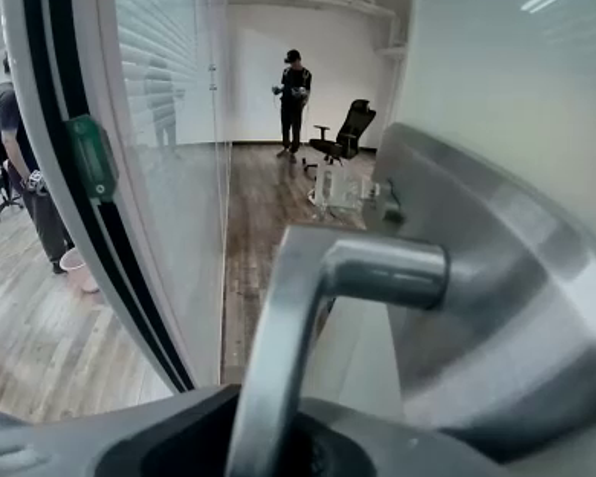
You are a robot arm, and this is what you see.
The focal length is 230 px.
<question>What's the distance to the office chair near <347, 129> from the camera position?
(A) 81.5 cm (B) 161.2 cm (C) 630.5 cm (D) 318.8 cm</question>
<answer>D</answer>
<question>Length of the straight line joining the standing person near <291, 98> and the office chair near <347, 129>?
(A) 179.3 cm (B) 96.7 cm</question>
<answer>B</answer>
<question>Checking: how far is the surface at <74, 326> from the surface at <81, 314>?
(A) 9.4 cm (B) 19.0 cm</question>
<answer>A</answer>
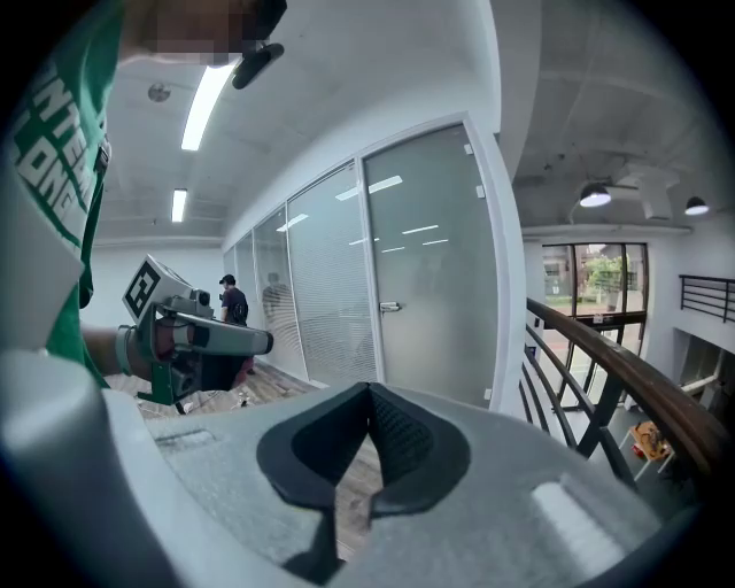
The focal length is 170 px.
<question>What's the distance to the surface at <263, 384> from the camera position?
(A) 198.0 cm (B) 95.4 cm (C) 46.0 cm</question>
<answer>A</answer>
<question>Length of the straight line joining the surface at <263, 384> and the surface at <496, 193>?
(A) 307.9 cm (B) 159.0 cm (C) 596.5 cm (D) 82.1 cm</question>
<answer>A</answer>
<question>Checking: how far is the surface at <278, 180> from the surface at <379, 254>?
(A) 43.7 cm (B) 90.0 cm (C) 381.8 cm (D) 185.4 cm</question>
<answer>D</answer>
